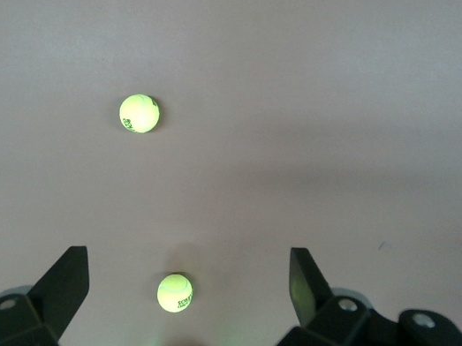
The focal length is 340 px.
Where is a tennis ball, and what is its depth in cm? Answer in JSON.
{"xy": [175, 293], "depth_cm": 65.0}
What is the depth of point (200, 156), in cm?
65.5
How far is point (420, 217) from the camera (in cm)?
68.3
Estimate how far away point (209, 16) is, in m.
0.61
